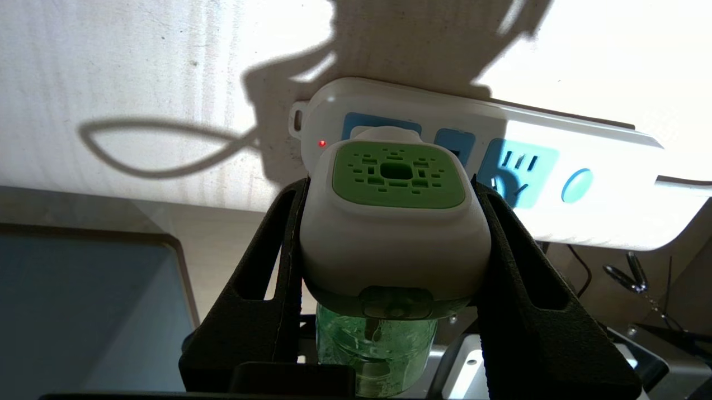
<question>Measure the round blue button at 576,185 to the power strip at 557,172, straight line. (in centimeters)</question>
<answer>1.2 cm</answer>
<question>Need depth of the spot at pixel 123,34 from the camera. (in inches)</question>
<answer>6.6 in</answer>
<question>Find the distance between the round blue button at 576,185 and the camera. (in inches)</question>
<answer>6.8 in</answer>
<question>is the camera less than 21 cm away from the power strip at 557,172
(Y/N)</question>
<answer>Y</answer>
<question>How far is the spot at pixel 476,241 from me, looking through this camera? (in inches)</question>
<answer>3.3 in</answer>
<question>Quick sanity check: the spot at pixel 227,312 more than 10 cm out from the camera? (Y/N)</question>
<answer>N</answer>
